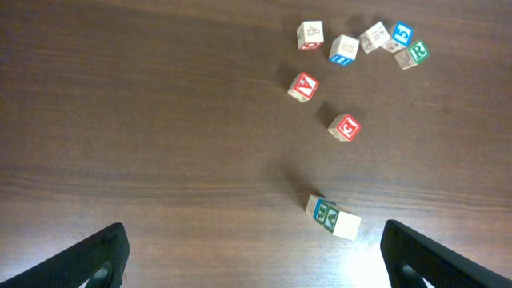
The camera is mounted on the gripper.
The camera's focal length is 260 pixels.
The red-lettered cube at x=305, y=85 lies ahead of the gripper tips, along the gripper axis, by 30.2 cm.
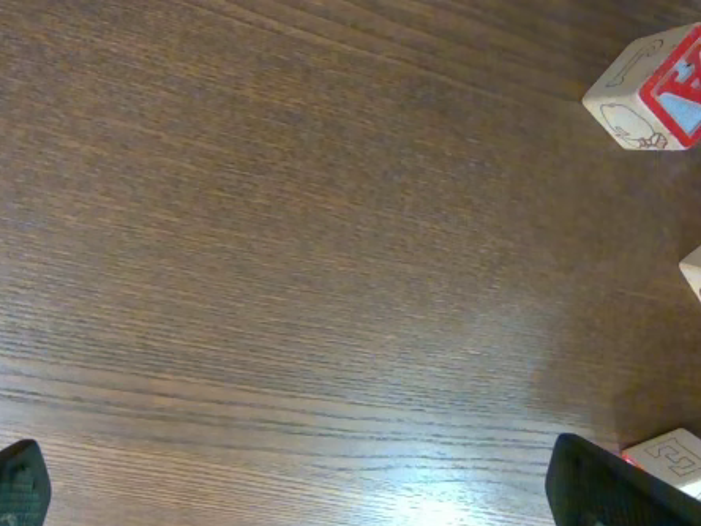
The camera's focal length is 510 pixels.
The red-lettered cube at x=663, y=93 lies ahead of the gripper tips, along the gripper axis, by 11.2 cm.
